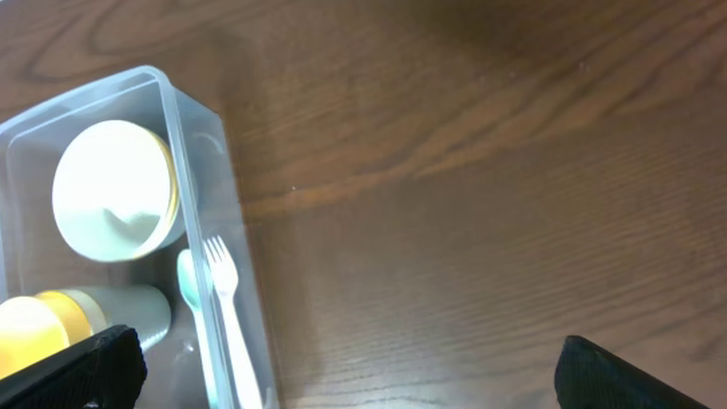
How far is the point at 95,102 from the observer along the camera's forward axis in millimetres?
328

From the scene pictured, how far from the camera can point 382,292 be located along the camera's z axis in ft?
1.166

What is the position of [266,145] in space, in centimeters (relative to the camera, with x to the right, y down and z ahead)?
(-8.8, -5.4, 39.0)

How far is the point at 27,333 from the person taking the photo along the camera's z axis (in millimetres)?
289

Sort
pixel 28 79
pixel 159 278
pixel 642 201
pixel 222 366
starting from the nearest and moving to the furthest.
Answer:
pixel 222 366, pixel 642 201, pixel 159 278, pixel 28 79

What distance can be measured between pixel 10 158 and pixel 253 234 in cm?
21.0

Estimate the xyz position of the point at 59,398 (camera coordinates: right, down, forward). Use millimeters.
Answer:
(-51, 33, 70)

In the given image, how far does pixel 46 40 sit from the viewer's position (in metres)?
0.460

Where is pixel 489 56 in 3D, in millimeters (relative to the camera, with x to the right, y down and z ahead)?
(100, -118, 351)

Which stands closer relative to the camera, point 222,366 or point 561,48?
point 222,366

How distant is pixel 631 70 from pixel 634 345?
0.653 ft

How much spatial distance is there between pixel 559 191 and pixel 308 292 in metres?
0.215

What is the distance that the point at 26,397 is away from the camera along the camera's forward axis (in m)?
0.065

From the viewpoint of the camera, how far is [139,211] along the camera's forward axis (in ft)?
1.190

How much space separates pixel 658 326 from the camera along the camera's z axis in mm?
310

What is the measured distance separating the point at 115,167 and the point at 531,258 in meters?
0.344

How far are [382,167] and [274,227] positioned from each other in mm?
109

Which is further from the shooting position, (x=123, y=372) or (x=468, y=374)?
(x=468, y=374)

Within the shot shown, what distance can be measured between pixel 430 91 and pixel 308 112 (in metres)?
0.108

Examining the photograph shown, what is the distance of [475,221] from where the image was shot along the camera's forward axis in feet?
1.127

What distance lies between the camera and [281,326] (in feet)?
1.225

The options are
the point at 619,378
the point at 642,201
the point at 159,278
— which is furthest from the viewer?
the point at 159,278

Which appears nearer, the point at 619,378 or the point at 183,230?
the point at 619,378
